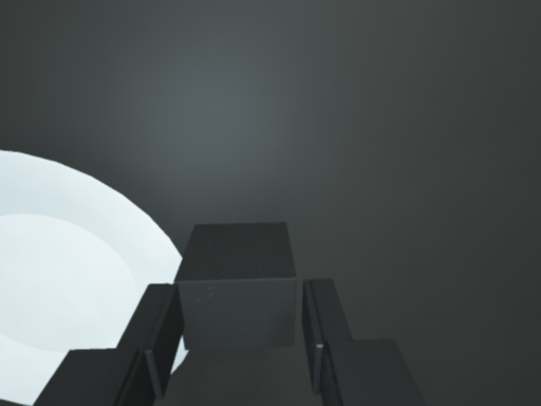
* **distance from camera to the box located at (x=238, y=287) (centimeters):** 17.1
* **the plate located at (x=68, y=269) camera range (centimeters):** 23.5
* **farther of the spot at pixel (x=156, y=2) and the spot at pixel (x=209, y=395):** spot at pixel (x=209, y=395)
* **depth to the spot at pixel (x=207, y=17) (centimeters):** 17.5
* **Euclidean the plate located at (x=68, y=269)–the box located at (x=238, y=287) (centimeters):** 14.9
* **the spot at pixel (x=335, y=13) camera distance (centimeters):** 17.7
